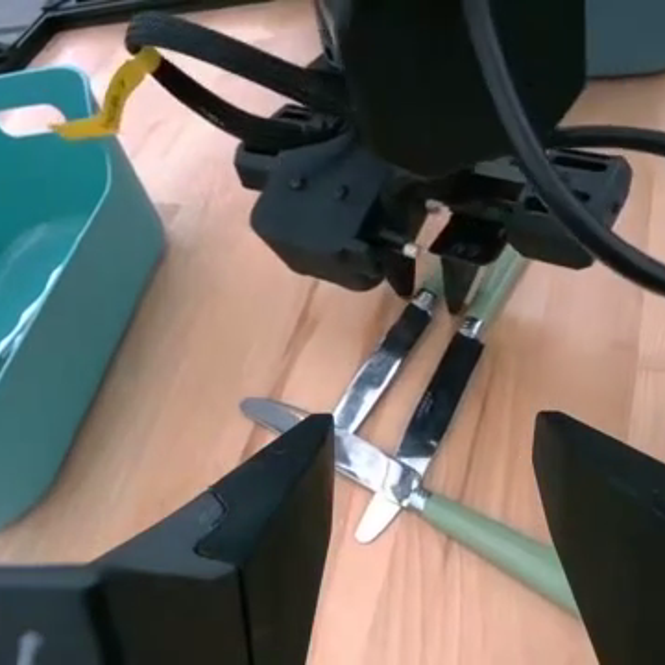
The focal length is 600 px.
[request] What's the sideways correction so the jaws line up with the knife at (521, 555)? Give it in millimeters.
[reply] 52mm to the right.
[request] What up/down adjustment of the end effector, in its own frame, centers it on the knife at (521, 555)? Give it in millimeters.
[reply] 118mm down.
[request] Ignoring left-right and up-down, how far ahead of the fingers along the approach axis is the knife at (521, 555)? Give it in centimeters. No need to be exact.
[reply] 11cm.
